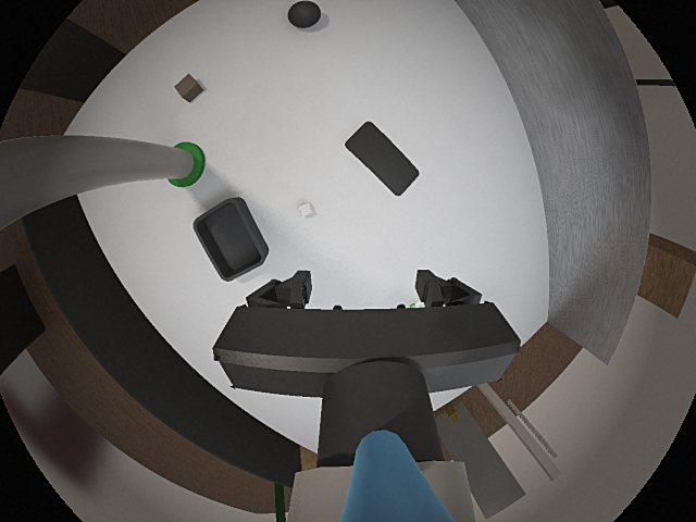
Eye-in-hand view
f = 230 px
Can you confirm the jaws are lined up with the block at (305, 209) to within 40 mm?
[1] Yes
[2] No
2
How far are the gripper fingertips from the bin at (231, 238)?
[1] 352 mm
[2] 161 mm
[3] 74 mm
1
Where does the phone sit, left or right, with respect to the gripper?
[1] right
[2] left
1
